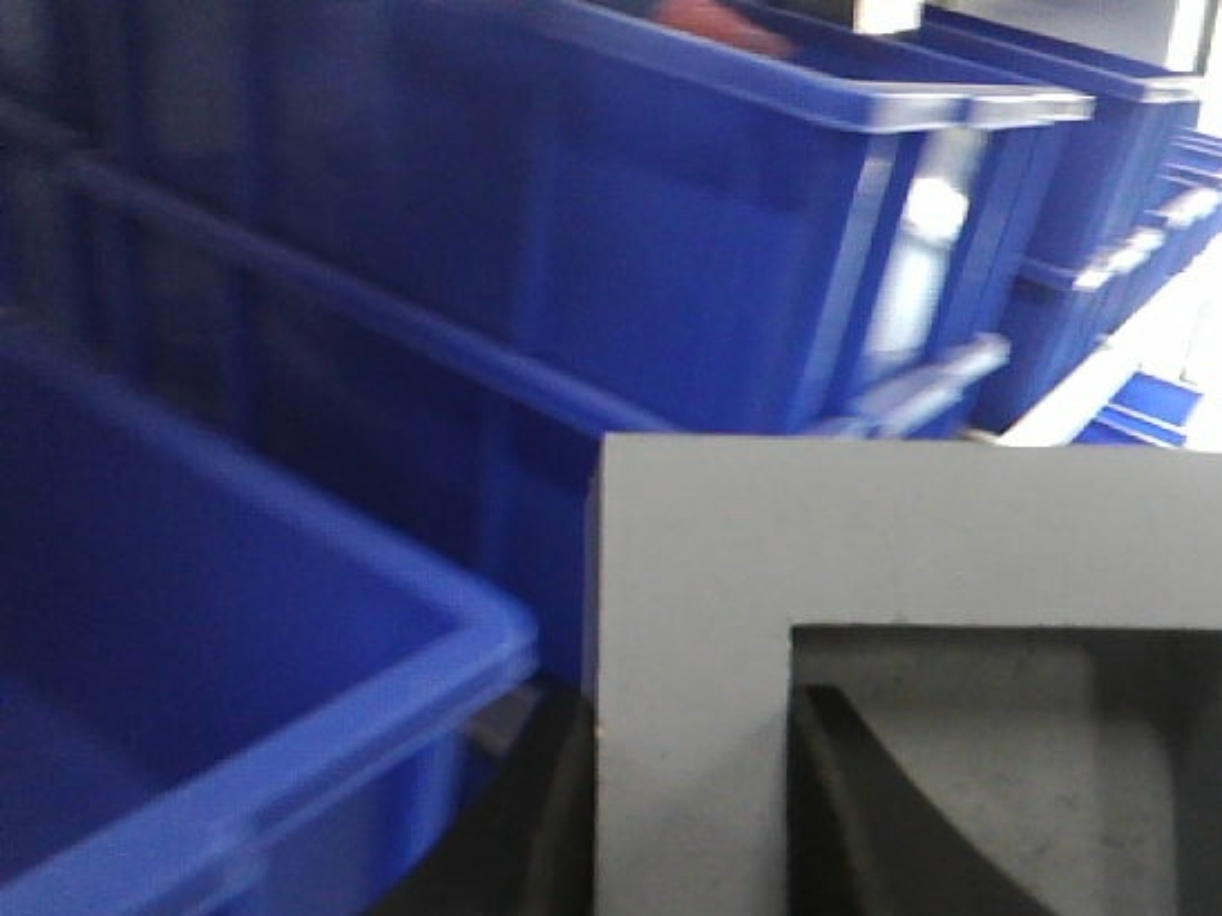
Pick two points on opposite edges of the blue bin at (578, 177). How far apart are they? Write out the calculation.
Real size ~ 52.9 cm
Edges: (99, 49), (988, 287)
Size in the image = sqrt((988 - 99)**2 + (287 - 49)**2) = 920 px
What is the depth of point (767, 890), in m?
0.111
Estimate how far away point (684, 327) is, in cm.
47.2
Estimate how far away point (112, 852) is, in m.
0.221
